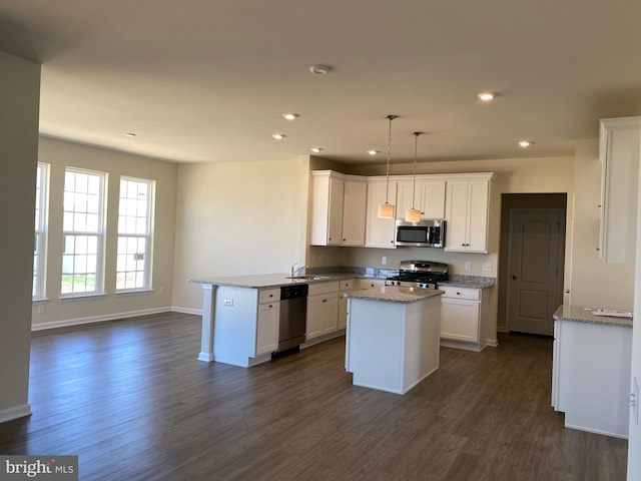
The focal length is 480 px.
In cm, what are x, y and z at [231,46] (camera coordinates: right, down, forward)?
(-58, -126, 313)

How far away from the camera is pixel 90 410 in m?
3.79

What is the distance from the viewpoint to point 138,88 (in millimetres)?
4145

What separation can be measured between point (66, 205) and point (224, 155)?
7.92ft

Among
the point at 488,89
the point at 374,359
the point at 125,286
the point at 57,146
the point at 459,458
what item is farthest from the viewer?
the point at 125,286

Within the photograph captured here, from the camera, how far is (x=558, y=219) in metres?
7.70

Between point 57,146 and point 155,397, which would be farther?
point 57,146

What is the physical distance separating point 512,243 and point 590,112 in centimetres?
395

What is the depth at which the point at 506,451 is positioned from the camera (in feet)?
11.0

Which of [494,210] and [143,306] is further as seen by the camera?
[143,306]

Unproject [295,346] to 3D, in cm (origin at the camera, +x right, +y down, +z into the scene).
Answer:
(-31, 133, 604)

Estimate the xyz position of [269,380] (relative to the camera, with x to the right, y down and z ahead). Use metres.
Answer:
(-0.51, 1.40, 4.81)

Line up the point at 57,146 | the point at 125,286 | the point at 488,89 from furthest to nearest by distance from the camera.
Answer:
the point at 125,286 > the point at 57,146 > the point at 488,89

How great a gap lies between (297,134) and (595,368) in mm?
3878

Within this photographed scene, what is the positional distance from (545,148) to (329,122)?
2870 millimetres

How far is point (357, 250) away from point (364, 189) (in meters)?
1.09

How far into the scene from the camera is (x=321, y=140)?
6082mm

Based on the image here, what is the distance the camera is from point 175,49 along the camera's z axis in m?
3.22

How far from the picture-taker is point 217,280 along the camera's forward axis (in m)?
5.59

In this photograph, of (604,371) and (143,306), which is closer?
(604,371)

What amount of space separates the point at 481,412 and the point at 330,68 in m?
3.07

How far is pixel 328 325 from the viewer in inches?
264

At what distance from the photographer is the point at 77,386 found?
4367 millimetres
